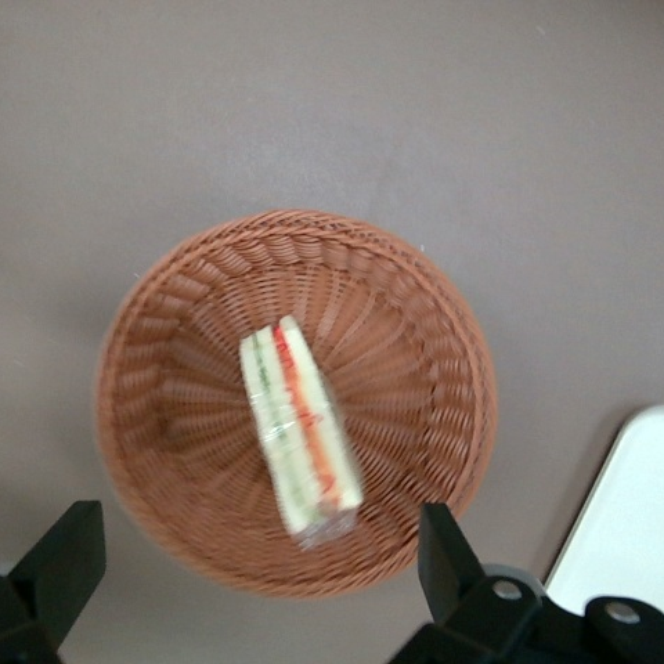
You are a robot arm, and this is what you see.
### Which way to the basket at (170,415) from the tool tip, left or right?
left

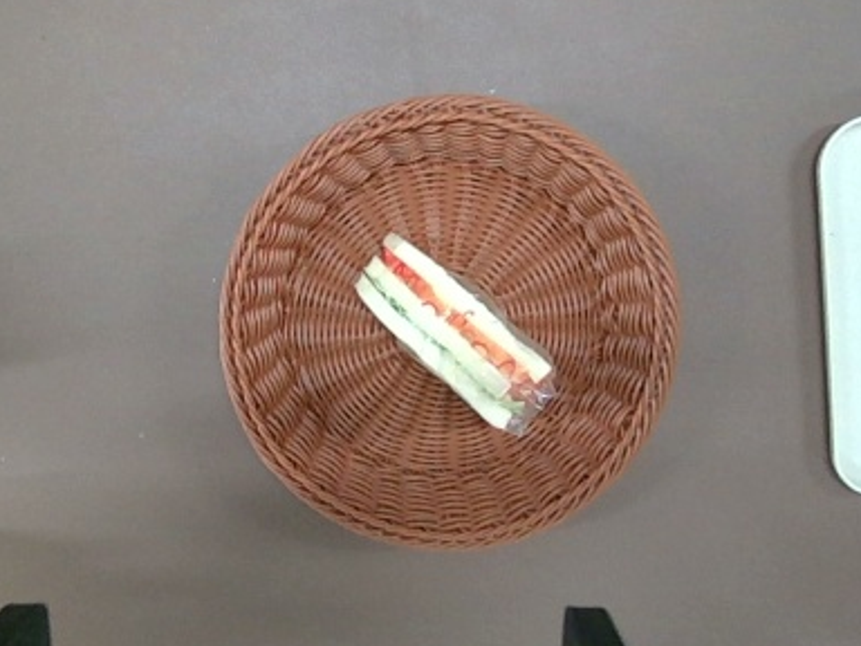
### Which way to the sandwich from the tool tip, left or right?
right

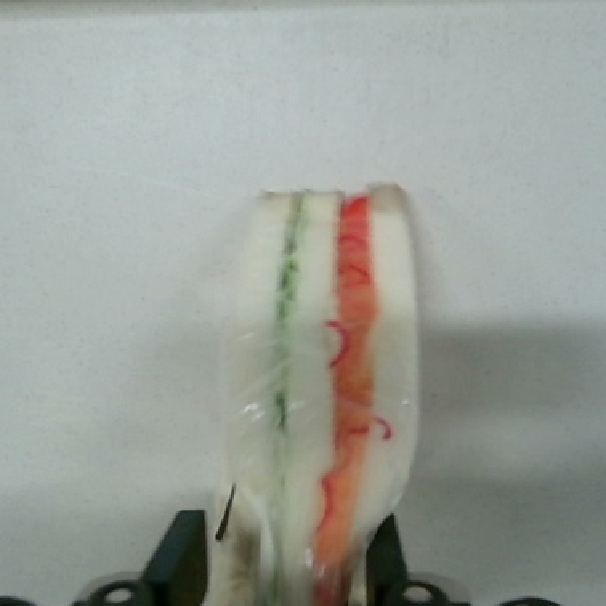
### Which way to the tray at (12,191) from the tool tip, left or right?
left

